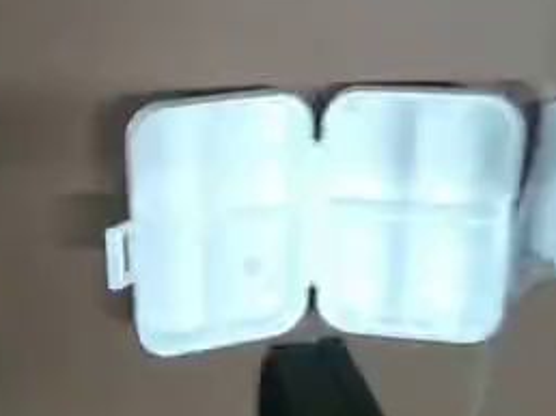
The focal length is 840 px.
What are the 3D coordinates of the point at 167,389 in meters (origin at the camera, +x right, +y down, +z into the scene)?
(-0.052, 0.083, 0.394)

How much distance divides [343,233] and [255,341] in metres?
0.07

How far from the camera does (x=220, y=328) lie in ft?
1.20

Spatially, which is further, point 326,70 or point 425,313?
point 425,313

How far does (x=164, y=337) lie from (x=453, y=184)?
134 mm

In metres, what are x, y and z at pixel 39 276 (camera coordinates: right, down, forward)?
(-0.104, 0.030, 0.359)

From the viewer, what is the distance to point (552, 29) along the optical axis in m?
0.35

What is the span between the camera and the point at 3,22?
0.31m

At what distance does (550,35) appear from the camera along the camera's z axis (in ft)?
1.15

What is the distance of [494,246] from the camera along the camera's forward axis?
1.186ft

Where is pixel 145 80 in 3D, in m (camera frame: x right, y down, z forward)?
(-0.053, -0.051, 0.330)

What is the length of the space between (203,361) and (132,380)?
0.111 ft

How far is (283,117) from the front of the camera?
1.097ft

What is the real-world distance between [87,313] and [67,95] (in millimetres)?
102

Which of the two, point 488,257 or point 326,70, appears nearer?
point 326,70

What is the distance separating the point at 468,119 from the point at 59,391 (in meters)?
0.22

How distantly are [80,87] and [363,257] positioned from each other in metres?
0.14

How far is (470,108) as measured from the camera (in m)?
0.34

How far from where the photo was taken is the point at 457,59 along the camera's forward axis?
348mm

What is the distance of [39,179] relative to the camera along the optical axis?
1.117 feet
